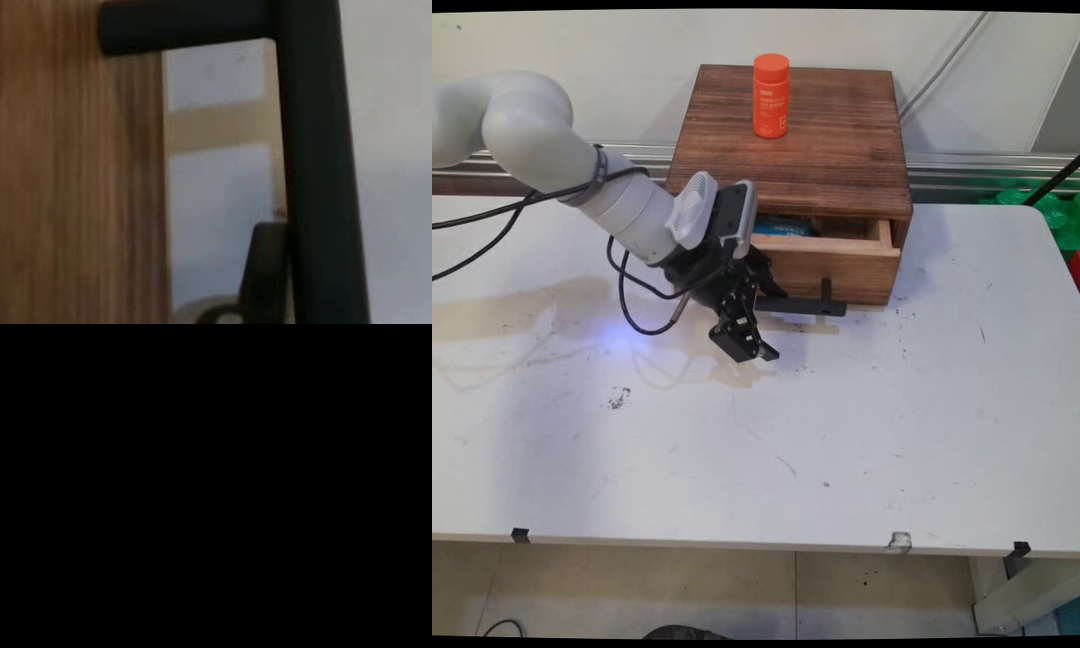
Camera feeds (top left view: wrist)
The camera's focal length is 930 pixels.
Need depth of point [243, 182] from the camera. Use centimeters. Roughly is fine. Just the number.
27
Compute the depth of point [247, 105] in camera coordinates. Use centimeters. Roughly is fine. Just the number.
28
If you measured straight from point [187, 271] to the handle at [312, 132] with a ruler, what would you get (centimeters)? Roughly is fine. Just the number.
9
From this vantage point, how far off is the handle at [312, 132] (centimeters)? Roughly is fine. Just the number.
19
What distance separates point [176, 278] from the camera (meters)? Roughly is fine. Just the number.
0.27
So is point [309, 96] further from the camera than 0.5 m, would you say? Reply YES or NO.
NO
